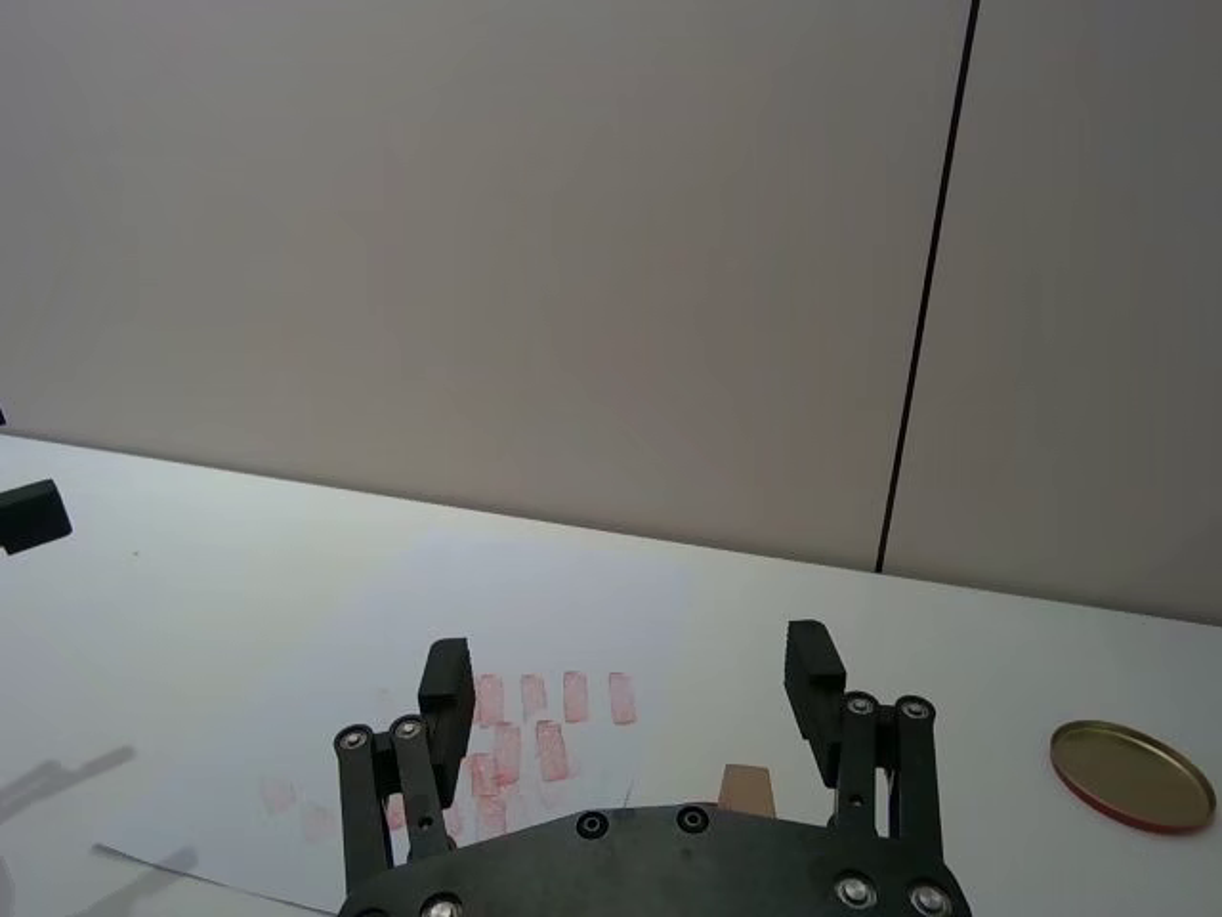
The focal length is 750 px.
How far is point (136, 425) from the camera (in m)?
0.665
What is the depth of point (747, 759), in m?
0.370
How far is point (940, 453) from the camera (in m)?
0.474
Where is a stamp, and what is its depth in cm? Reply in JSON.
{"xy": [745, 784], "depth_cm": 30.3}
